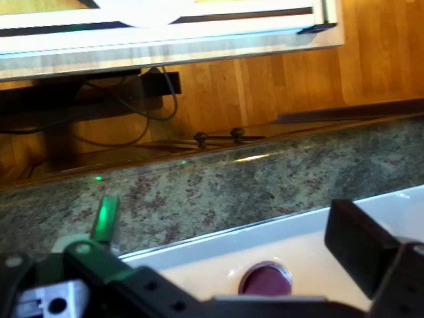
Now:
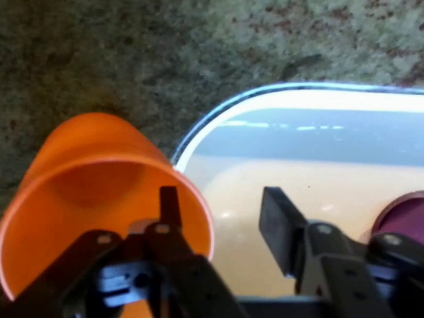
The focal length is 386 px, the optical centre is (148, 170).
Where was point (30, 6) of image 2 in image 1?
out of view
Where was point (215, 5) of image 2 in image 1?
[60, 238]
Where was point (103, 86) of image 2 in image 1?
hidden
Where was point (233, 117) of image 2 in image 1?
hidden
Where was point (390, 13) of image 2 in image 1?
[143, 218]
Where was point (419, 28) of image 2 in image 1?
[160, 219]
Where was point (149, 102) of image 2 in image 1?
hidden
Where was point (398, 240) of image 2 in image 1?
on the gripper
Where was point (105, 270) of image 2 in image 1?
on the gripper
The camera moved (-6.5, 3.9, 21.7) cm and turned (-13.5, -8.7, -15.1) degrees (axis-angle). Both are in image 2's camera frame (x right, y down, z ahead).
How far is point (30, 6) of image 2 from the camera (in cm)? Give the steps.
Match in image 1: out of view, so can't triangulate
Estimated depth ≈ 18.6 cm
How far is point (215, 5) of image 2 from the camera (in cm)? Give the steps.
Match in image 1: (60, 238)
Lens distortion: small
Corrected for the turn = (60, 238) rotated by (13.5, 8.7, 15.1) degrees = (118, 130)
Parallax in y = 130 − 5 = 125 px
Pixels from centre = 130 − 170 = -40 px
Depth = (focal length × move down − pixels from centre × move ahead) ÷ parallax = (386 × 3.9 − (-40) × 21.7) ÷ 125 = (1505.4 − (-868)) ÷ 125 = 2373.4 ÷ 125 = 19.0 cm
